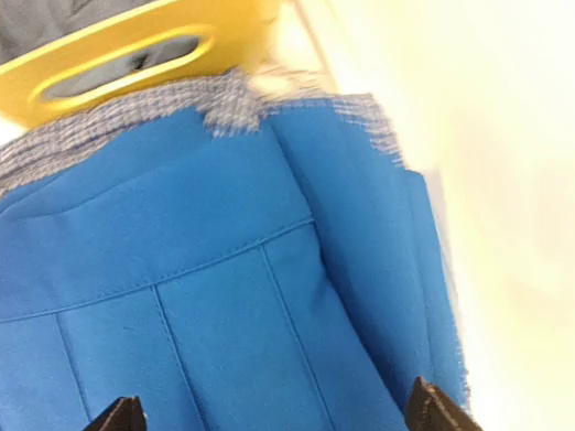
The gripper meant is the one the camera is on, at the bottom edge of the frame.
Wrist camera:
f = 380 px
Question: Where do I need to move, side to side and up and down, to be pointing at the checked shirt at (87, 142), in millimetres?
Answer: left 87 millimeters, up 50 millimeters

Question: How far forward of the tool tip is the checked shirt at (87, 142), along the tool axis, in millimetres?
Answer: roughly 110 millimeters

